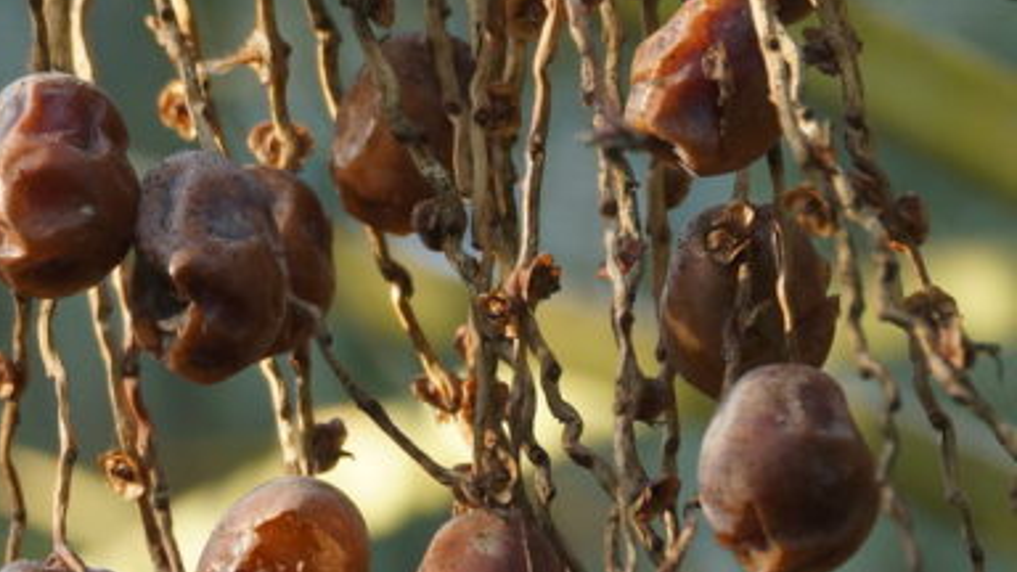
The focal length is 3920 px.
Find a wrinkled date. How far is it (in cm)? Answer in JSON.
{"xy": [207, 268], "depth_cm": 35.3}
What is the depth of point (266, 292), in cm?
35.8
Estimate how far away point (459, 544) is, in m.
0.36
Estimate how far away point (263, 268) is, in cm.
35.7
